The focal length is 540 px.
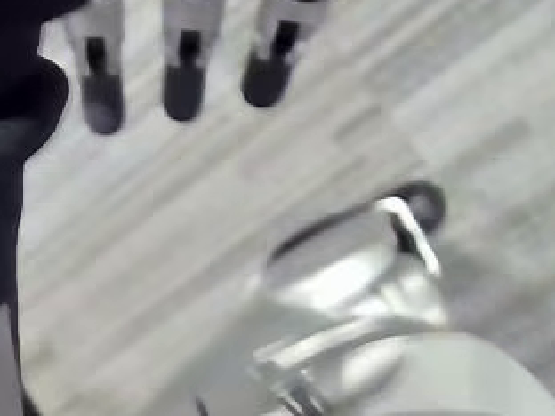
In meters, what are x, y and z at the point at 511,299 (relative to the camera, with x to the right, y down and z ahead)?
(0.211, 0.084, 0.529)

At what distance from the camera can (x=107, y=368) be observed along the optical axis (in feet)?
1.990

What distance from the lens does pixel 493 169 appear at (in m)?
0.530

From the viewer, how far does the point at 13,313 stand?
6.8 centimetres

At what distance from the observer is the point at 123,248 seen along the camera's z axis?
1.968 ft

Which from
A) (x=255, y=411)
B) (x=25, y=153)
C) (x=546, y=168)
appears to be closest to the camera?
(x=25, y=153)

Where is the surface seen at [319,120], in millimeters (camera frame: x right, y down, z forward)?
(40, -91, 559)

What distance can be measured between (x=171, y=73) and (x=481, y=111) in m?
0.427

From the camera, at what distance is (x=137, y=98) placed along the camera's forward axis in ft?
1.948

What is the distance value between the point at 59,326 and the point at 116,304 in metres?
0.083

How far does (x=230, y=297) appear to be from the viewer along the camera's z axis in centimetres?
57.9

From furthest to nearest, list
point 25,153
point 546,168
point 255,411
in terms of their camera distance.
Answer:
1. point 546,168
2. point 255,411
3. point 25,153

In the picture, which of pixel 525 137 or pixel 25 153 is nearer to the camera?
pixel 25 153

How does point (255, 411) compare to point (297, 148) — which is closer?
point (255, 411)

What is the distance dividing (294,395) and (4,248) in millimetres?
146

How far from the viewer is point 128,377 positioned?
60.2 cm

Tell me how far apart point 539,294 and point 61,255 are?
1.647 feet

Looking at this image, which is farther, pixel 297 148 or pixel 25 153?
pixel 297 148

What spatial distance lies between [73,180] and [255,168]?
0.221 metres

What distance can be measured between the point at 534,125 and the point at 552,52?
0.067 m

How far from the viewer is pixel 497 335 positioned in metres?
0.533

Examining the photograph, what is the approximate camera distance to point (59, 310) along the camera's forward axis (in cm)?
61.6

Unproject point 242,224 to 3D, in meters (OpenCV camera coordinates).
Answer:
(-0.039, 0.017, 0.574)
